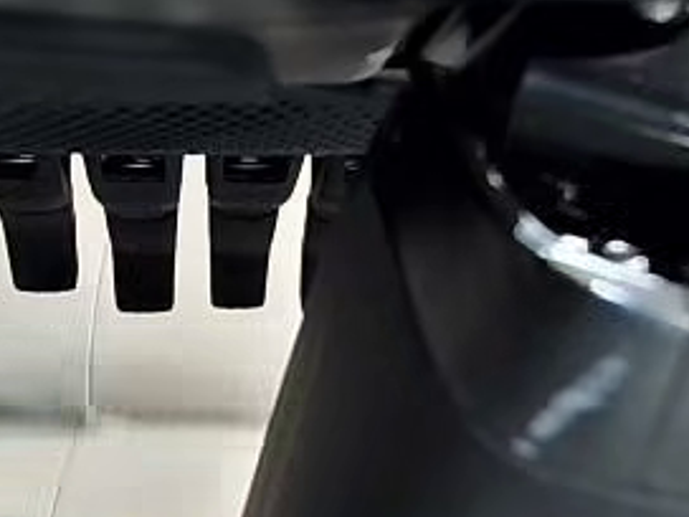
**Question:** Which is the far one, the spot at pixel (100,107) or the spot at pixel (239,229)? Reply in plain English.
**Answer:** My answer is the spot at pixel (239,229).

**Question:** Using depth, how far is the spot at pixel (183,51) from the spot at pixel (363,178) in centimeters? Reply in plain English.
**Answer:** My estimate is 2.1 centimeters.

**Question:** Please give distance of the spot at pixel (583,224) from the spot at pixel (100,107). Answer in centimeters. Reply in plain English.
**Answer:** About 4.7 centimeters, straight-line.

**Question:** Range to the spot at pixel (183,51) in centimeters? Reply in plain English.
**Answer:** Looks like 5.6 centimeters.

